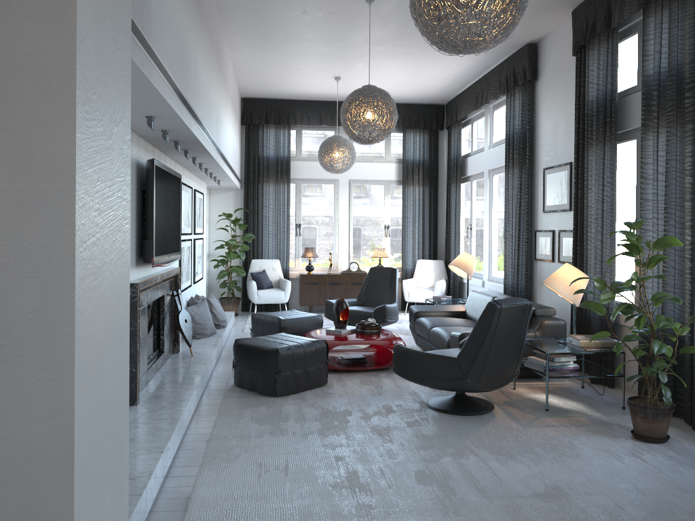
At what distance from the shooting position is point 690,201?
3.92m

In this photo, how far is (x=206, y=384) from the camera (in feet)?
16.0

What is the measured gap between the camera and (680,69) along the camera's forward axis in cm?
408

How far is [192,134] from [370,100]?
1.69 meters

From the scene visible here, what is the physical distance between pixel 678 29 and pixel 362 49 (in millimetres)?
3483

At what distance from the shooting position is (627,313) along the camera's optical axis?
3.73m

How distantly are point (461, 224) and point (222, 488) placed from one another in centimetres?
695

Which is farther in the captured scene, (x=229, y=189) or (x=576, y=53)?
(x=229, y=189)

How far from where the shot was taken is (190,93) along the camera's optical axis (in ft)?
12.4

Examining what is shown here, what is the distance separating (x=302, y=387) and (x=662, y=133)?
10.6 ft

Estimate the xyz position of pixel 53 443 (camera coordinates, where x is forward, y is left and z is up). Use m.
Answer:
(0.79, 0.39, -0.27)

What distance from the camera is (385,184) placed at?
9.63 metres

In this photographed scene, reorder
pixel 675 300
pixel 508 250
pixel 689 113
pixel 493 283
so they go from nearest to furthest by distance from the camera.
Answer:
pixel 675 300
pixel 689 113
pixel 508 250
pixel 493 283

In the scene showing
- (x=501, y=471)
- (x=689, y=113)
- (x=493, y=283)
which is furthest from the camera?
(x=493, y=283)

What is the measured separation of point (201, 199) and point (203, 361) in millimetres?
2870

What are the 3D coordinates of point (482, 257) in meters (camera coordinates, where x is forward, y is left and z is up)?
(8.33, -1.87, -0.29)

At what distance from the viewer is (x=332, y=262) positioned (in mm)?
9566

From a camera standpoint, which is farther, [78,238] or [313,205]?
[313,205]

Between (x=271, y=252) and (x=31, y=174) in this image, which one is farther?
(x=271, y=252)

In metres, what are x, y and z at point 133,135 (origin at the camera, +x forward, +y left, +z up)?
(3.93, 1.40, 0.66)

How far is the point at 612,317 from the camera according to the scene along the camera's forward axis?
3.68m

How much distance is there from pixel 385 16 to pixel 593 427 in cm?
400

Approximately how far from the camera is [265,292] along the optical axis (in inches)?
339
